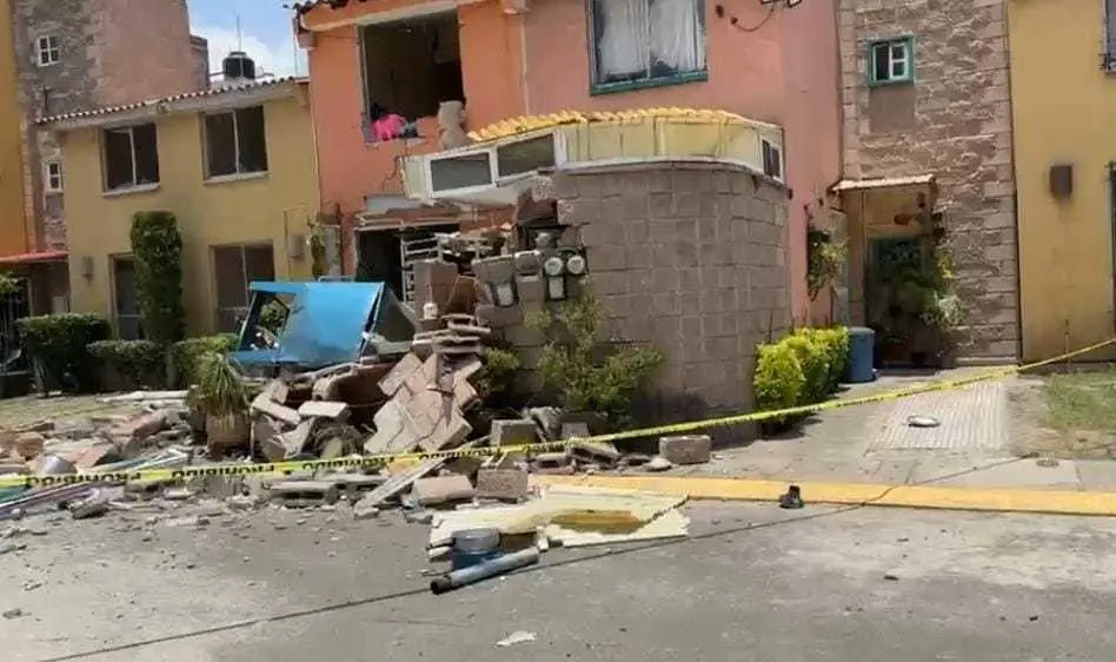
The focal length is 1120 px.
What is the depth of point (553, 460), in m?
10.438
